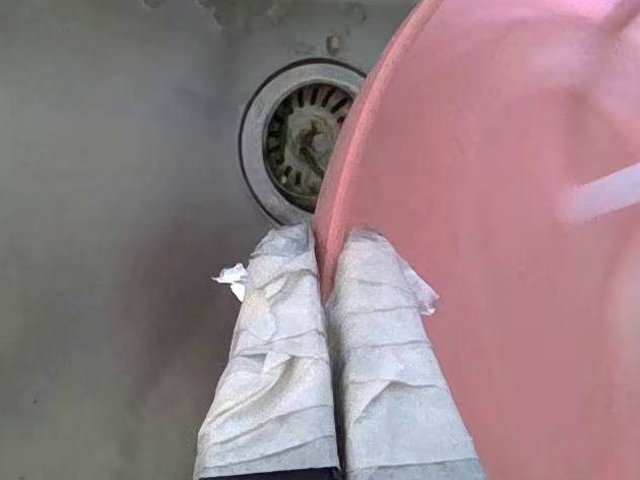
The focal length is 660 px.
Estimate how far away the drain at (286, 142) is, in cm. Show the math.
Real span ~ 11.5 cm
Opposite edges: (262, 207), (317, 61)
Span in pixels = sqrt((317 - 262)**2 + (207 - 61)**2) = 156 px
Depth = focal length * real span / span in pixels = 660 * 11.5 / 156 = 48.7 cm
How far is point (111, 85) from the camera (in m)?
0.431
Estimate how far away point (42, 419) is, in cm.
41.0
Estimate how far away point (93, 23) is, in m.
0.428
